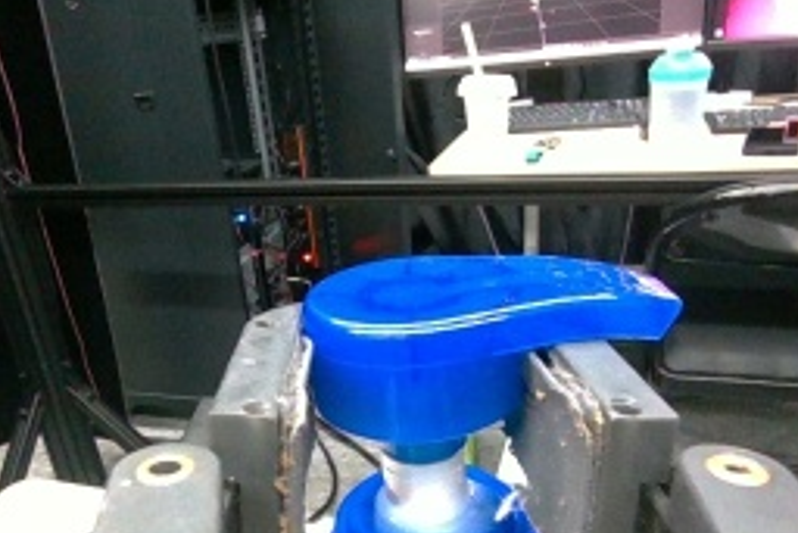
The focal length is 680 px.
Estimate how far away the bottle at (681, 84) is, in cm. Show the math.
Real size ≈ 14.4 cm
Edges: (681, 42), (681, 138)
Apparent size = 138 - 42 = 96 px
Distance = focal length × real size / apparent size = 680 × 14.4 / 96 = 102.0 cm
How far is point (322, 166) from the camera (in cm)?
200.5
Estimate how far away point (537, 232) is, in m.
1.601
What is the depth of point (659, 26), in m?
1.334
